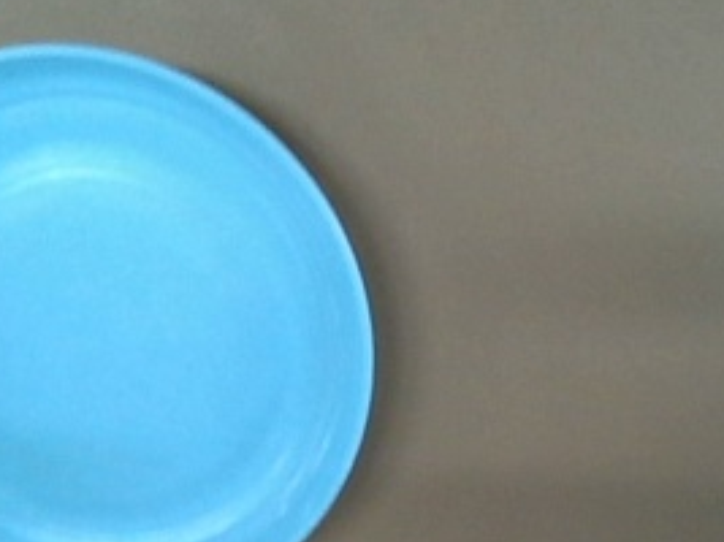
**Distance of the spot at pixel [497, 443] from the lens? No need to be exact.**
38 cm

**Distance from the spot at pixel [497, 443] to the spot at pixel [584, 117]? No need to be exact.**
12 cm

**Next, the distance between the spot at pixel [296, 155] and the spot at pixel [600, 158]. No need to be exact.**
10 cm

